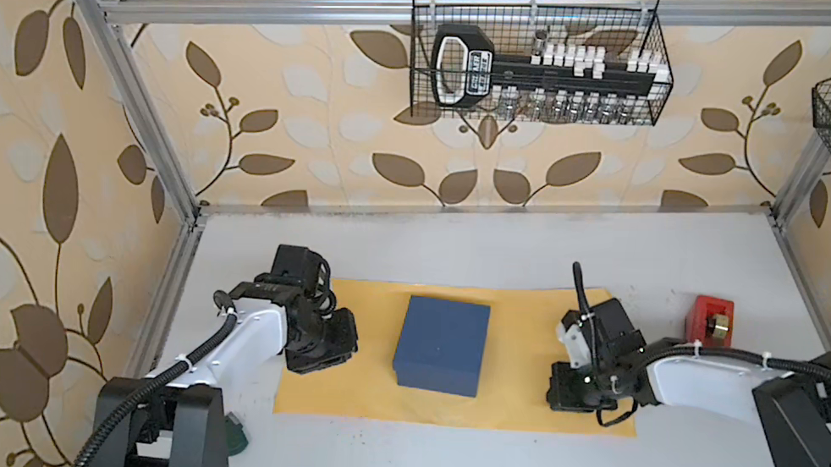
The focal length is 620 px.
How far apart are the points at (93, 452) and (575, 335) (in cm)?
56.9
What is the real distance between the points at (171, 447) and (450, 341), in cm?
52.7
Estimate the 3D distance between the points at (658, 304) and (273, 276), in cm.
66.7
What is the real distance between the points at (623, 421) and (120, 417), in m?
0.57
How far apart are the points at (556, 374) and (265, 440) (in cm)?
44.2
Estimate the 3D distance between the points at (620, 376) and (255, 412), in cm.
55.6
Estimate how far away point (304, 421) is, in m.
0.95
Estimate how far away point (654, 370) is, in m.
0.69
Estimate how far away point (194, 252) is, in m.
1.18
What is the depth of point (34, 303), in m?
0.82
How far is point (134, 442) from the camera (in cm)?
51.7
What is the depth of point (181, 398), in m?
0.48
